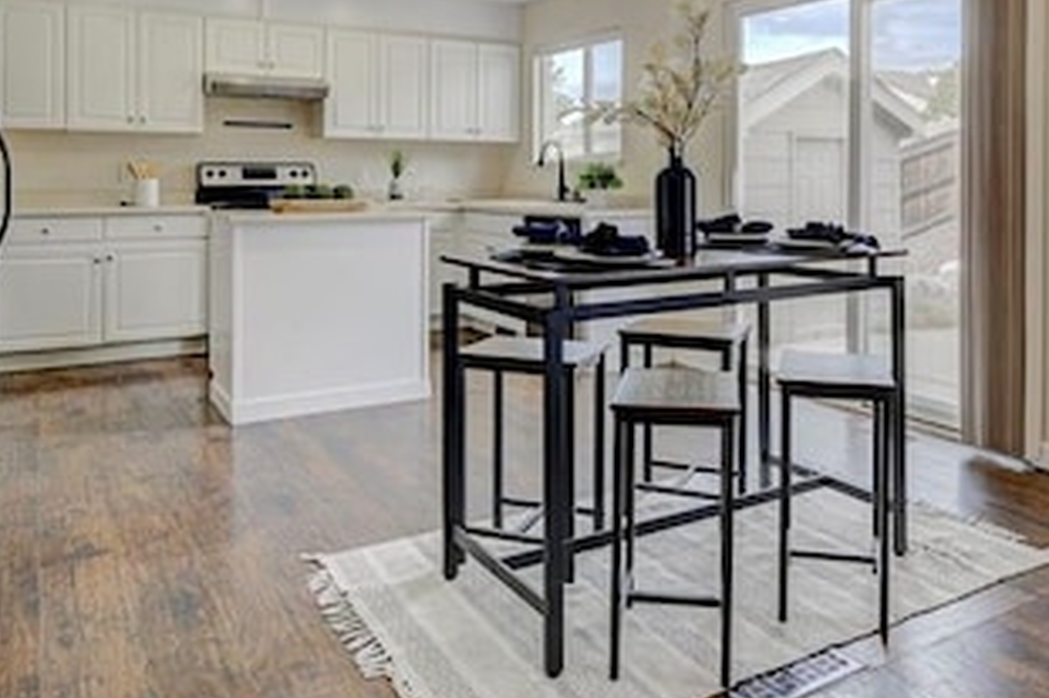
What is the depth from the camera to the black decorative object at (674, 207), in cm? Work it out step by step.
Edge pixels: (675, 151), (675, 262)
True size across the view ~ 32.9 cm
Size in the image = 262 - 151 = 111 px
Focal length ~ 910 px
Depth = focal length * true size / size in the image = 910 * 32.9 / 111 = 269.7 cm
